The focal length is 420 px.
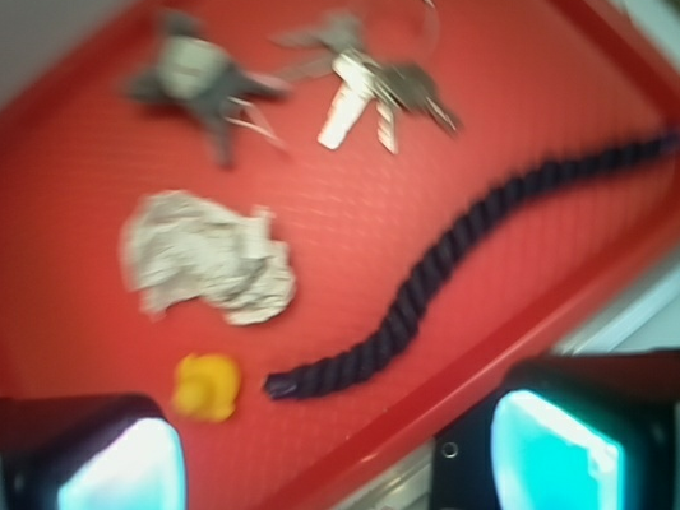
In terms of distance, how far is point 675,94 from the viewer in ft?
0.68

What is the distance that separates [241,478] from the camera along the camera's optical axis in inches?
8.95

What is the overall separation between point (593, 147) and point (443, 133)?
0.08m

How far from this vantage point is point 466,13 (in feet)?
0.80

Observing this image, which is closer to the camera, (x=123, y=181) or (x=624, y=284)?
(x=624, y=284)

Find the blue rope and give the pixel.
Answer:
(466, 247)

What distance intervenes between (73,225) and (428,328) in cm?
22.7

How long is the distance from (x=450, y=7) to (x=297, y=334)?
21.4cm

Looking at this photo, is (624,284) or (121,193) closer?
(624,284)

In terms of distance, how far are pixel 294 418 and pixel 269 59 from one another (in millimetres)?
212

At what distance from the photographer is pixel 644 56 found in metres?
0.21

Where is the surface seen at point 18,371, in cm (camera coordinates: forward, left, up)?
(25.3, 20.4, -7.4)

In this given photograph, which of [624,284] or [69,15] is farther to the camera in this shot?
[69,15]

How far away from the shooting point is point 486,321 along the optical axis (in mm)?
220

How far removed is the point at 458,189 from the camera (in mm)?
232

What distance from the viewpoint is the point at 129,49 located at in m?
0.27

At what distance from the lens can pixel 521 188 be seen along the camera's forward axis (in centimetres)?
22.1

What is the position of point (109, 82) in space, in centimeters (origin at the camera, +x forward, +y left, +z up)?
(27.0, 15.3, 11.5)
